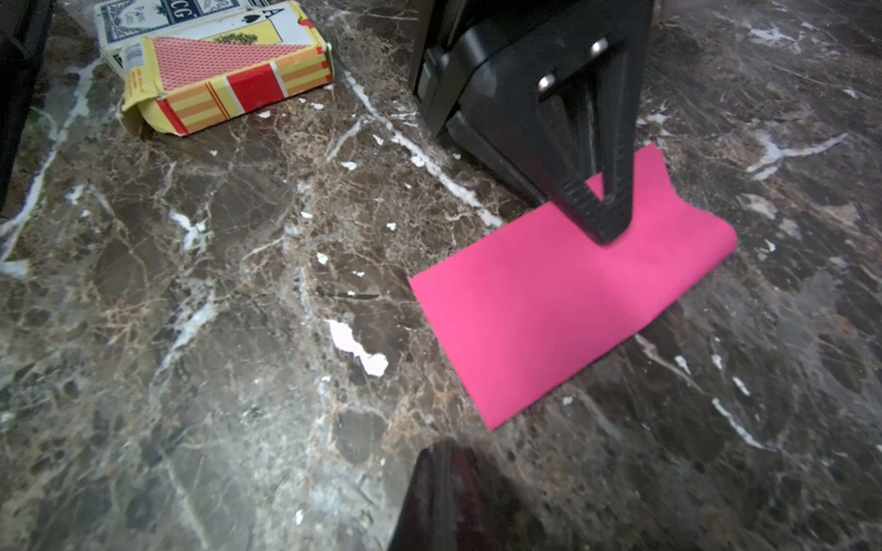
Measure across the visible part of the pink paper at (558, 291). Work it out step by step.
Physical span ≈ 11.9 cm
Edges: (448, 356), (700, 210)
Span in the image = sqrt((700 - 448)^2 + (356 - 210)^2) = 291 px
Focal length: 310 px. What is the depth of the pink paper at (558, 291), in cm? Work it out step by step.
Distance from the camera = focal length * physical span / span in the image = 310 * 11.9 / 291 = 12.7 cm
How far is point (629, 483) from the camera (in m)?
0.098
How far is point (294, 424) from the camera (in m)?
0.108
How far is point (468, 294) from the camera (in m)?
0.117
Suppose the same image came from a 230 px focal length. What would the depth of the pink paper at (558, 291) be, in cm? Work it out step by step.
Distance from the camera = focal length * physical span / span in the image = 230 * 11.9 / 291 = 9.4 cm
